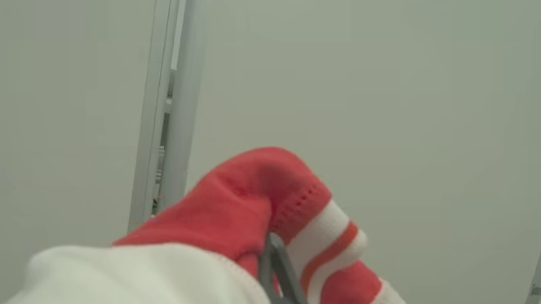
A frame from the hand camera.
- Next: the point at (131, 61) or the point at (518, 32), which is closer to the camera? Reply in plain English.
- In the depth comparison of the point at (131, 61) and the point at (518, 32), the closer one is the point at (131, 61).
- Please report the distance between the lens and the point at (503, 125). Reply in plain English.
- In this image, the depth of the point at (503, 125) is roughly 913 millimeters.
- What's the range from the camera to the point at (70, 181)? Reply in plain English.
- Looking through the camera, the point at (70, 181) is about 519 millimeters away.
- How far away from the viewer does the point at (414, 264) sit? Reply in plain English.
- The camera depth at the point at (414, 264) is 837 millimeters.
- Does the point at (366, 140) lie beyond 1100 millimeters of the camera? Answer yes or no.
- No
- Let me know the depth of the point at (35, 217). Reply in plain English.
- The point at (35, 217) lies at roughly 499 millimeters from the camera.
- Any idea how far the point at (131, 61) is from the point at (503, 125)? Reply in plain English.
- Taking depth into account, the point at (131, 61) and the point at (503, 125) are 780 millimeters apart.
